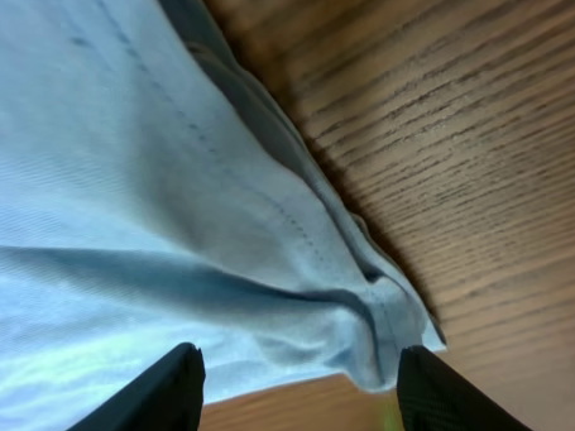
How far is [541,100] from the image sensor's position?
3.74 inches

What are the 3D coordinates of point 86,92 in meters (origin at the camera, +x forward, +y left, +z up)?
(0.096, 0.047, 0.029)

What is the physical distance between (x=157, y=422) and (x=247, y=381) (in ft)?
0.375

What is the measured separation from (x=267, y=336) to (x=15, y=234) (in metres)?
0.086

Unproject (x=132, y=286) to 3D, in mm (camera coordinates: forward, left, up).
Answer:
(134, 50, -23)

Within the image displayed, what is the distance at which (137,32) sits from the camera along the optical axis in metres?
0.085

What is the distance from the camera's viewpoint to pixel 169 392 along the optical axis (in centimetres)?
7.4

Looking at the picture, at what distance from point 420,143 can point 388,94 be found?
0.055 ft

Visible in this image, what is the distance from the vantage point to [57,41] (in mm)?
90

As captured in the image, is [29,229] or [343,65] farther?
[29,229]

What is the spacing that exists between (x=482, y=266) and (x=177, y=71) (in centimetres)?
11.1

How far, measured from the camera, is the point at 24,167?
0.111 m

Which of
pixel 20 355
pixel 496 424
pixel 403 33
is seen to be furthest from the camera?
pixel 20 355

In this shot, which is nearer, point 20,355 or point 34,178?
point 34,178

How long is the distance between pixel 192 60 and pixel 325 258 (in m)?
0.067

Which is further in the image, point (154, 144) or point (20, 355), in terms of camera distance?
point (20, 355)

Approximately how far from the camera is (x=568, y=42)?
0.086 metres

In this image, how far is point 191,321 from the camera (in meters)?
0.141

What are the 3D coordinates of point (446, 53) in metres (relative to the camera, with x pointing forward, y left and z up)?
(0.090, -0.035, 0.036)

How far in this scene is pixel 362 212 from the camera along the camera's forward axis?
0.123 metres

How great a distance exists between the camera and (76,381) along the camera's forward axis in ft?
0.633

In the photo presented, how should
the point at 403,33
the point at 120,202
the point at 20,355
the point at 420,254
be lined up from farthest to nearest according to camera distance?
the point at 20,355
the point at 420,254
the point at 120,202
the point at 403,33

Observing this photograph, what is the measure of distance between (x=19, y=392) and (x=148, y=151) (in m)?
0.175
